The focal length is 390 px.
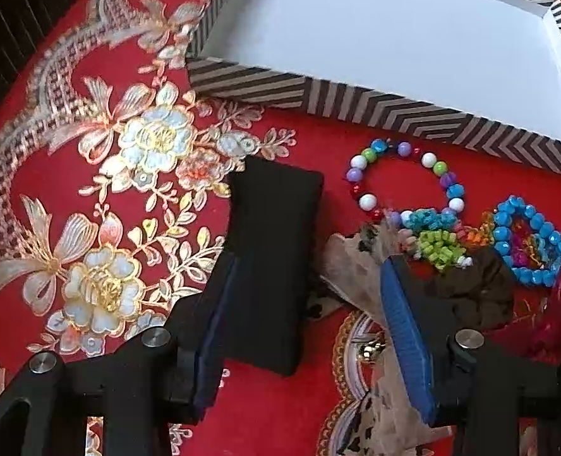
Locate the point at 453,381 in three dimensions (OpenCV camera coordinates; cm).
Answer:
(3.4, 3.3, 7.0)

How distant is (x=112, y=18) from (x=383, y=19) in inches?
9.45

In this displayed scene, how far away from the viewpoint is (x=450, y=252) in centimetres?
20.4

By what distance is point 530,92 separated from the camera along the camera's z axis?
10.58 inches

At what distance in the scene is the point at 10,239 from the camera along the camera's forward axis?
8.29 inches

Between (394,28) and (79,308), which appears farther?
(394,28)

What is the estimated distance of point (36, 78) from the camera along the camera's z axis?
0.257m

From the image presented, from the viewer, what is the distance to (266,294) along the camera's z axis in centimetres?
18.0

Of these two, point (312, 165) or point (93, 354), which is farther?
point (312, 165)

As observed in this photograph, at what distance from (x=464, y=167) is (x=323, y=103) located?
0.341 ft

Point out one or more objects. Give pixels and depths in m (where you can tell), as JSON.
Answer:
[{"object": "beige lace bow", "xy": [359, 273]}, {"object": "dark scrunchie", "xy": [479, 288], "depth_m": 0.174}, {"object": "multicoloured bead bracelet", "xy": [407, 181]}]

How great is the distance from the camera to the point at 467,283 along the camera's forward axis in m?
0.177

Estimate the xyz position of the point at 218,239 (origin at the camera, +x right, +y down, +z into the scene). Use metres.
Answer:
(-0.034, 0.007, 0.217)

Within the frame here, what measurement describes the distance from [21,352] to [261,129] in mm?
208

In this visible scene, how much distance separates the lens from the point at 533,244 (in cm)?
21.2

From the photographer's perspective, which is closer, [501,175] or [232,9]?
[501,175]

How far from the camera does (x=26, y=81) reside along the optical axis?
0.255 meters
